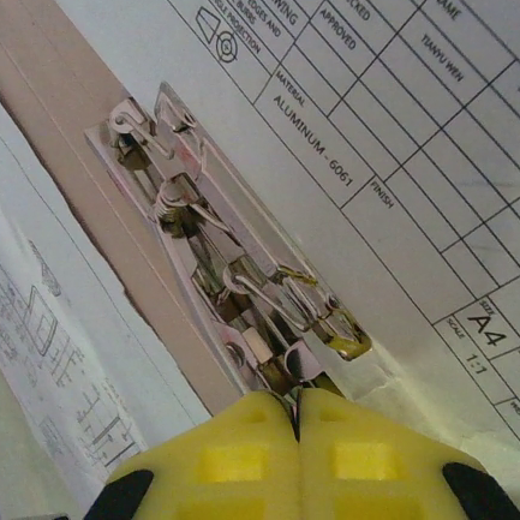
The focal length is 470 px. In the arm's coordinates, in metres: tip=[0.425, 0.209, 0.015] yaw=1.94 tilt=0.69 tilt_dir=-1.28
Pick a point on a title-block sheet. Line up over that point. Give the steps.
Title-block sheet: at (443, 124)
Spot straight below the gripper: (310, 404)
Offset right in the picture ≈ 0.023 m
Offset up in the picture ≈ 0.059 m
Picture right, in the arm's axes = (cos(yaw), sin(yaw)) = (cos(1.94), sin(1.94)) = (-0.361, 0.933)
Picture up, in the arm's axes = (-sin(yaw), cos(yaw)) = (-0.933, -0.361)
Move = offset right * picture right + offset up * picture up = 0.023 * (-0.361, 0.933) + 0.059 * (-0.933, -0.361) = (-0.063, 0.000) m
New position = tip + move = (0.425, 0.209) + (-0.063, 0.000) = (0.362, 0.209) m
Length of the move = sqrt((-0.063)^2 + 0.000^2) = 0.063 m
Lined up before the move (within 0.02 m)? 0.063 >= 0.02, so no
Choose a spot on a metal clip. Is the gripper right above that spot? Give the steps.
Metal clip: at (227, 262)
Spot straight below the gripper: (310, 404)
Offset right in the picture ≈ -0.018 m
Offset up in the picture ≈ 0.028 m
Picture right, in the arm's axes = (cos(yaw), sin(yaw)) = (cos(1.94), sin(1.94)) = (-0.361, 0.933)
Picture up, in the arm's axes = (-sin(yaw), cos(yaw)) = (-0.933, -0.361)
Move = offset right * picture right + offset up * picture up = -0.018 * (-0.361, 0.933) + 0.028 * (-0.933, -0.361) = (-0.020, -0.027) m
New position = tip + move = (0.425, 0.209) + (-0.020, -0.027) = (0.405, 0.182) m
Length of the move = sqrt((-0.020)^2 + (-0.027)^2) = 0.034 m
Lined up (within 0.02 m)? 0.034 >= 0.02, so no
